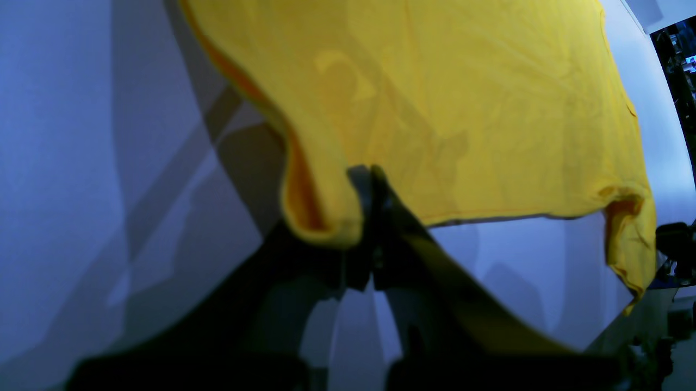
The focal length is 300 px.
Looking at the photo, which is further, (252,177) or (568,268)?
(568,268)

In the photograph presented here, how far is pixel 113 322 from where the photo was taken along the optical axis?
0.079 meters

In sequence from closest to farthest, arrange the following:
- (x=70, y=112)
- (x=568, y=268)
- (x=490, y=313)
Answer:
(x=490, y=313), (x=70, y=112), (x=568, y=268)

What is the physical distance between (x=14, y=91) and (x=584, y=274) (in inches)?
13.61

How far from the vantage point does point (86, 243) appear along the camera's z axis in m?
0.078

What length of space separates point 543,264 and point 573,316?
0.191 ft

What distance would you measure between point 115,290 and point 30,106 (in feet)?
0.173

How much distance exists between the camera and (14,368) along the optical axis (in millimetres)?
67

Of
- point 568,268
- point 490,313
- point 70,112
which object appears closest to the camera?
point 490,313

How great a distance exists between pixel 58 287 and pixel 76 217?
0.018m

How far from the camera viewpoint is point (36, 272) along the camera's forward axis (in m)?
0.072

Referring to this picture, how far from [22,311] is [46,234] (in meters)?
0.019

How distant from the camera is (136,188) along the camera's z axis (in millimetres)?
86

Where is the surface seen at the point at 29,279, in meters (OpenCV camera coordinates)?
(-0.080, 0.020, 0.071)

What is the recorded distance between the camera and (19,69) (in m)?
0.074

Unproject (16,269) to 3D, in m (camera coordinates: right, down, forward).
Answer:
(-0.082, 0.017, 0.070)

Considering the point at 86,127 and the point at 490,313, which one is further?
the point at 86,127

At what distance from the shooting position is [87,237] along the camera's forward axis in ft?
0.257

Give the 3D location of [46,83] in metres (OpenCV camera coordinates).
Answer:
(-0.082, -0.031, 0.077)

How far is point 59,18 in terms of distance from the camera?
80 millimetres

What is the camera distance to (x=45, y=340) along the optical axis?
0.234 feet

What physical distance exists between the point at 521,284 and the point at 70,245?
0.745ft

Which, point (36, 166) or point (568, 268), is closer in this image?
point (36, 166)
